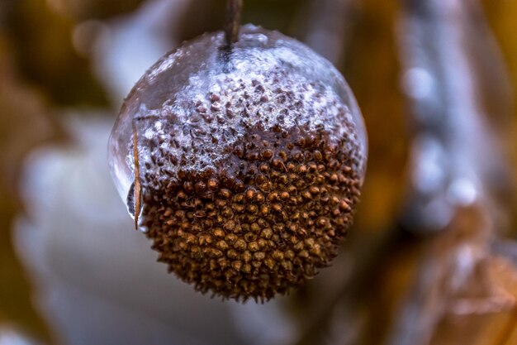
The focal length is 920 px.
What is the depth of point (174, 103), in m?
0.099
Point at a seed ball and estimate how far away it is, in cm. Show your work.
Location: (240, 161)
Opposite edges: (220, 32), (260, 298)
Size in the image = √((260 − 220)² + (298 − 32)²) = 269 px
Actual size ≈ 2.9 cm
Distance from the camera = focal length × actual size ÷ size in the image = 920 × 2.9 ÷ 269 = 9.9 cm
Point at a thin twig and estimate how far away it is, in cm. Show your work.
Location: (136, 176)
Opposite edges: (134, 119), (137, 228)
Size in the image = √((137 − 134)² + (228 − 119)²) = 109 px
Actual size ≈ 1.2 cm
Distance from the camera = focal length × actual size ÷ size in the image = 920 × 1.2 ÷ 109 = 10.1 cm
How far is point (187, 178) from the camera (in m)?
0.100
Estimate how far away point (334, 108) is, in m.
0.103
